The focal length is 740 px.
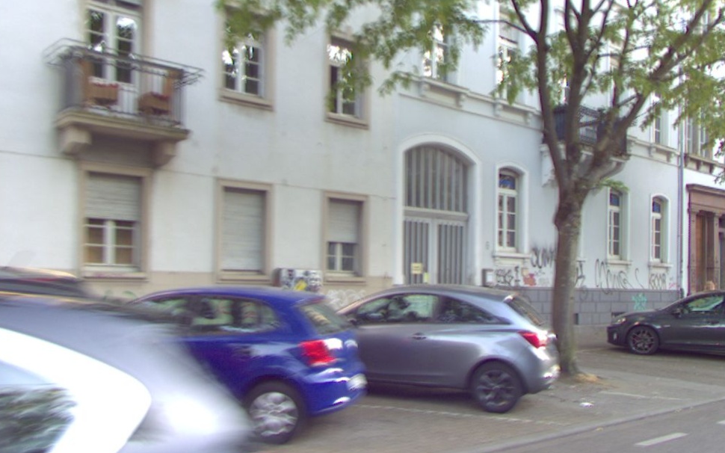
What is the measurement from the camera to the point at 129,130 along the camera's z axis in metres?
11.3

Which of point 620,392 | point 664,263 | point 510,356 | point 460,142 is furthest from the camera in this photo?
point 664,263

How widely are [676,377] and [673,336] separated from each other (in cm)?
374

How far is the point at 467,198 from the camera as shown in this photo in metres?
18.2

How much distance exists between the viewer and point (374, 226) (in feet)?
51.1

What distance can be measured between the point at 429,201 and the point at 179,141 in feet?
28.1

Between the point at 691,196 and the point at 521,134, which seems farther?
the point at 691,196

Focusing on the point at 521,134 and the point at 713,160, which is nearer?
the point at 521,134

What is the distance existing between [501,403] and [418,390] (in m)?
1.54

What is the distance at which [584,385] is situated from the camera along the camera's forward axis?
11302 millimetres

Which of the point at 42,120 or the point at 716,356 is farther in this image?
the point at 716,356

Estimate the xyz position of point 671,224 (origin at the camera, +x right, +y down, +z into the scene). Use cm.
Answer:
(995, -2, 2476)

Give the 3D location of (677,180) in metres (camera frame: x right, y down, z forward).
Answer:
(10.20, -1.40, 25.02)

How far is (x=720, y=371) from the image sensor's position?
1365cm

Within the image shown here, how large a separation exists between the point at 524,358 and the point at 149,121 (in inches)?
279

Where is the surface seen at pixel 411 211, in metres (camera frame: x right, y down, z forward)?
(1.08, -0.32, 16.67)

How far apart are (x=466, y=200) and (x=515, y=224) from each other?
1998 mm

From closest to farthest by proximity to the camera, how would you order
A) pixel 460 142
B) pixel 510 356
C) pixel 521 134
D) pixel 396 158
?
pixel 510 356 → pixel 396 158 → pixel 460 142 → pixel 521 134

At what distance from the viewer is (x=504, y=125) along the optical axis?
1881 cm

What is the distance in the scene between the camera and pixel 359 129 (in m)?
15.4

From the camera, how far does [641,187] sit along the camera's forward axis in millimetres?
23448

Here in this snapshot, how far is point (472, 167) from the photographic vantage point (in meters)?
18.0

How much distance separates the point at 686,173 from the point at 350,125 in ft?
48.9
